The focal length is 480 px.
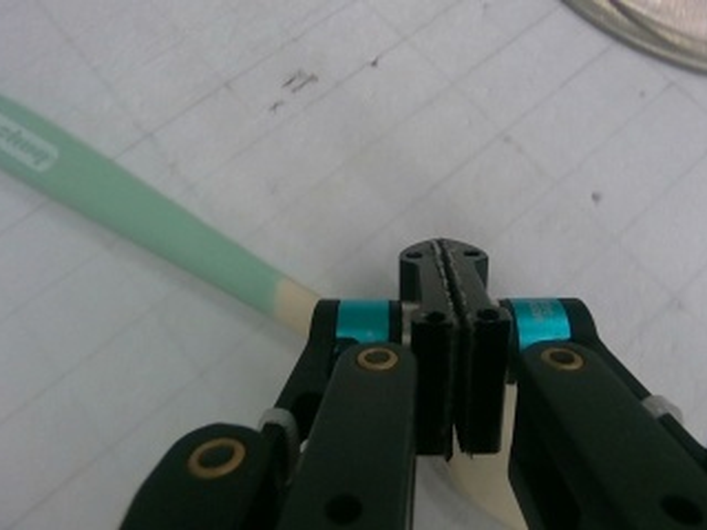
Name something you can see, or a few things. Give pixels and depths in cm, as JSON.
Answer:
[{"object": "green-handled utensil", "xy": [109, 199], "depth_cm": 12.2}]

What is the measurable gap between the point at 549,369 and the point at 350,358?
0.03 meters

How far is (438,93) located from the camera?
0.13 meters

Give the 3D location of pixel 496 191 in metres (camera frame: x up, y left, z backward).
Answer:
(0.019, -0.036, -0.119)

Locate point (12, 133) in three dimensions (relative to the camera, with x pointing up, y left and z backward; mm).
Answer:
(34, 87, -129)

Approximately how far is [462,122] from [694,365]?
0.08 meters

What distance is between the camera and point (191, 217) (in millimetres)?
120

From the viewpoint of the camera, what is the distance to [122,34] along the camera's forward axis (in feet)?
0.45

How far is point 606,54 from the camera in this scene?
13.0cm

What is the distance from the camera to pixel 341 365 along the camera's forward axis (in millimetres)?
66

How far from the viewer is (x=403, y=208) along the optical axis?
0.12 meters

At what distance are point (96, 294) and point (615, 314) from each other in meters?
0.12

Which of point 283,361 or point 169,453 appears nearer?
point 169,453

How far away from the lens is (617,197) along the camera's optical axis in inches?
4.61

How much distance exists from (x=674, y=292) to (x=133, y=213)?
0.13 metres

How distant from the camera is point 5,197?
0.407ft

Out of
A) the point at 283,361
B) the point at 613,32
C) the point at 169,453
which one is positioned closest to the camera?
the point at 169,453

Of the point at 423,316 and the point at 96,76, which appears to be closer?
the point at 423,316
